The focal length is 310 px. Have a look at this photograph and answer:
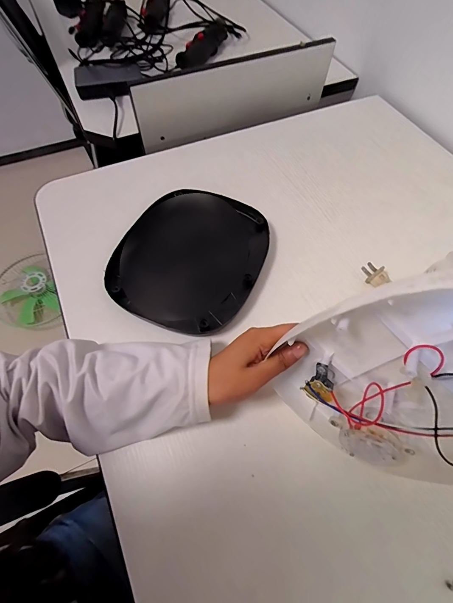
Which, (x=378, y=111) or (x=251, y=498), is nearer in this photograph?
(x=251, y=498)

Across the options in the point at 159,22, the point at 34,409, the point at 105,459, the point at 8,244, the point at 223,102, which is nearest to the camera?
the point at 34,409

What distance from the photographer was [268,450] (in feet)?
1.061

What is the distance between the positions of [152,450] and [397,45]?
0.858 meters

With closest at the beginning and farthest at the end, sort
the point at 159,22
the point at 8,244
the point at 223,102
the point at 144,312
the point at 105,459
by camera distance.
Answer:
the point at 105,459 < the point at 144,312 < the point at 223,102 < the point at 159,22 < the point at 8,244

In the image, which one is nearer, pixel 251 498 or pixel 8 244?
pixel 251 498

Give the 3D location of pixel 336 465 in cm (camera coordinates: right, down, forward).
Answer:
(11.1, 16.5, 31.4)

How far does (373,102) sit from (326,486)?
68.6 cm

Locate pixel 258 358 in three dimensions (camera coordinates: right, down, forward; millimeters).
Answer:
(30, 53, 289)

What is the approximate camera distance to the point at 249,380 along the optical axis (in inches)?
11.05

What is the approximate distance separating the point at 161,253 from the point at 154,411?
0.687 ft

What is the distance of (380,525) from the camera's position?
0.289 metres

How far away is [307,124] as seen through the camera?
1.901ft

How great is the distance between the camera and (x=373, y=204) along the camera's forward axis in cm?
50.3

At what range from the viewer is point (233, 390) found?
0.282 metres

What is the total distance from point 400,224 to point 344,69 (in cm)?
41.6

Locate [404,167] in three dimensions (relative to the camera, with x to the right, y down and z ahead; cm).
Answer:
(31.3, -23.7, 54.8)

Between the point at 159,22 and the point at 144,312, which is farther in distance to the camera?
the point at 159,22

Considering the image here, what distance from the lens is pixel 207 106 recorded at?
0.581 meters

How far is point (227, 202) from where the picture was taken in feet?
1.540

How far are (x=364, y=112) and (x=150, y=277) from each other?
20.95 inches

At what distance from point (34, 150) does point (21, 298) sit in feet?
2.523

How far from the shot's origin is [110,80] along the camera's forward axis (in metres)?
0.607
